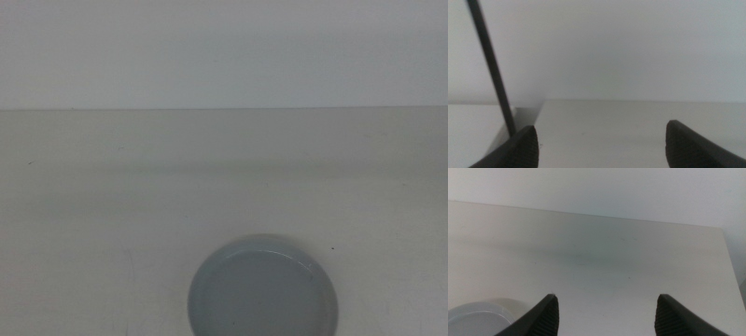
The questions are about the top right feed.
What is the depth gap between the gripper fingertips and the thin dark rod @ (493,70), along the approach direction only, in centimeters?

33.4 centimeters.

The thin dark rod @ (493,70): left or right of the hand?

Left.

